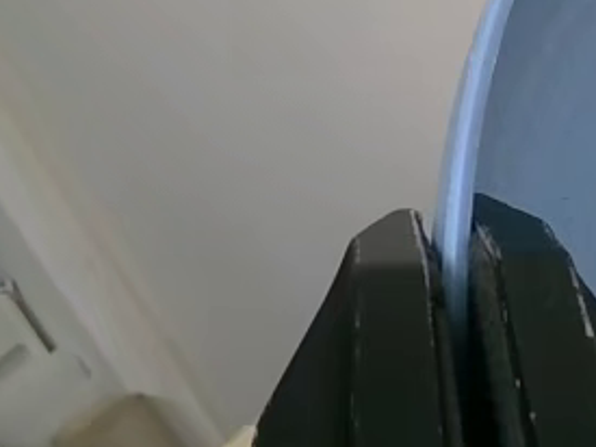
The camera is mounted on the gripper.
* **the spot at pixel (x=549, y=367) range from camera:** 2.7in
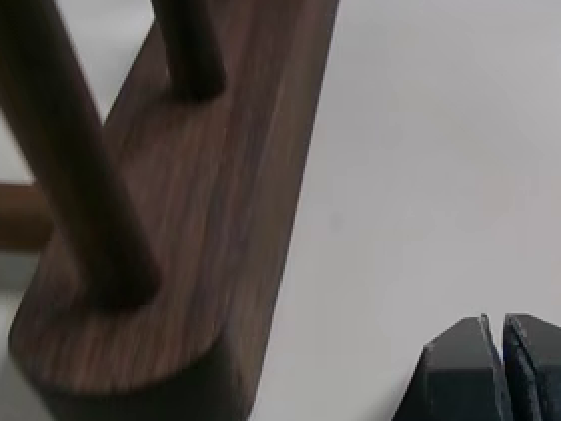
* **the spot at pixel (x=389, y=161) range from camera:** 5.5in
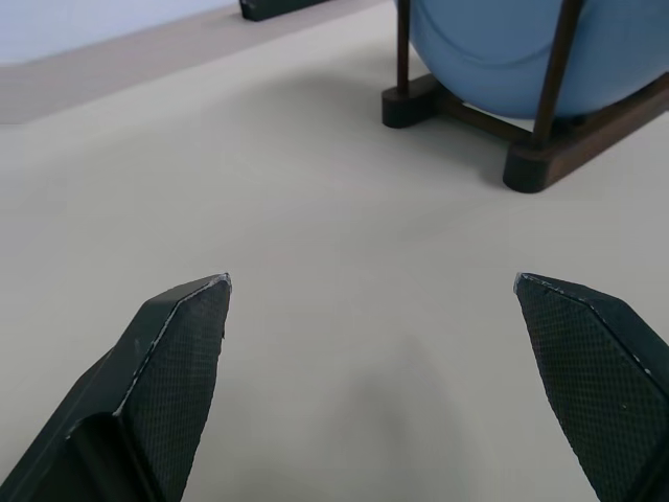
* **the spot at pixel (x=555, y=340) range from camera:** 3.3in
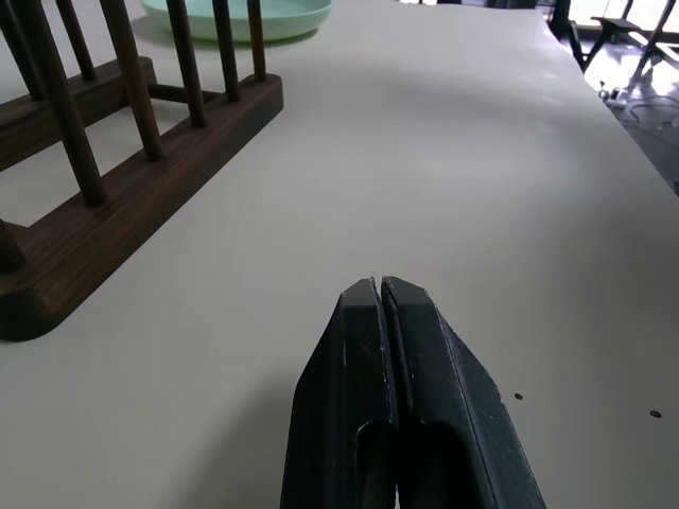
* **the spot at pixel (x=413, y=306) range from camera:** 3.1in
